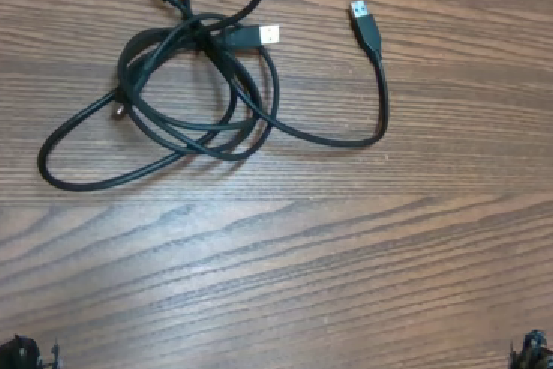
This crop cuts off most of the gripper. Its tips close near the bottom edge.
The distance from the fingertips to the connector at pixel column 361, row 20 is 12.9 inches.
